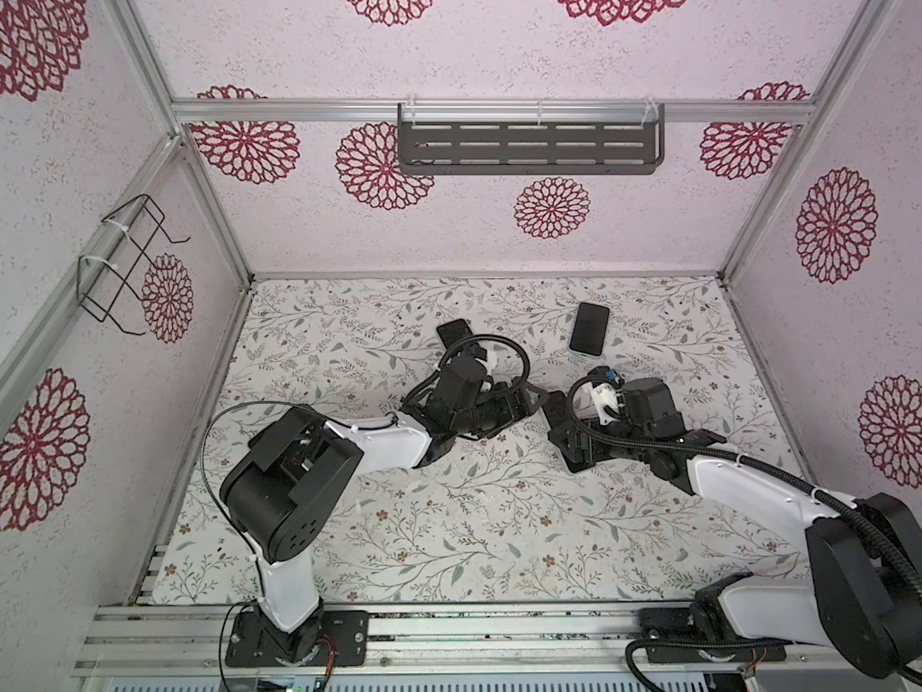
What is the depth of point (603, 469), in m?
0.931
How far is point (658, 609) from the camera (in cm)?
78.1
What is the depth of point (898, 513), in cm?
45.5
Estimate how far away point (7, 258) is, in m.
0.626
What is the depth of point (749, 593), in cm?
60.8
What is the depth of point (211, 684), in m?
0.724
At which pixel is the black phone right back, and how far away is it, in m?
(589, 334), 1.142 m
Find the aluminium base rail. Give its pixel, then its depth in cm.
(119, 637), 77.3 cm
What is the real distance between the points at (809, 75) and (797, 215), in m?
0.266
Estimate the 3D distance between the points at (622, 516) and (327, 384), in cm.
61.1
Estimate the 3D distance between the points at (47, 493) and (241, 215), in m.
0.653
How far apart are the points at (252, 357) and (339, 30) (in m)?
0.651
